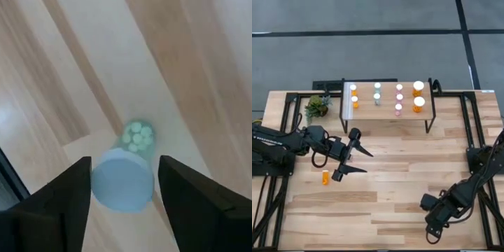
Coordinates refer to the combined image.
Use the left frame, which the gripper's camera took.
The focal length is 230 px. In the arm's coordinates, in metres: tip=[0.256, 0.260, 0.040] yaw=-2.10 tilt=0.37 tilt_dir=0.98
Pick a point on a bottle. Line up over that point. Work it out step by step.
Bottle: at (124, 175)
Where the gripper would land: (125, 165)
Gap right in the picture: about 0.004 m
Gap up in the picture: about 0.003 m
Picture right, in the arm's axes = (cos(yaw), sin(yaw)) = (cos(-2.10), sin(-2.10)) = (-0.505, -0.863)
Picture up, in the arm's axes = (-sin(yaw), cos(yaw)) = (0.863, -0.505)
Move = gap right * picture right + gap up * picture up = 0.004 * (-0.505, -0.863) + 0.003 * (0.863, -0.505) = (0.001, -0.005) m
New position = tip + move = (0.256, 0.260) + (0.001, -0.005) = (0.257, 0.255) m
Length of the move = sqrt(0.001^2 + (-0.005)^2) = 0.005 m
Lined up before moving (within 0.02 m)? 0.005 < 0.02, so yes
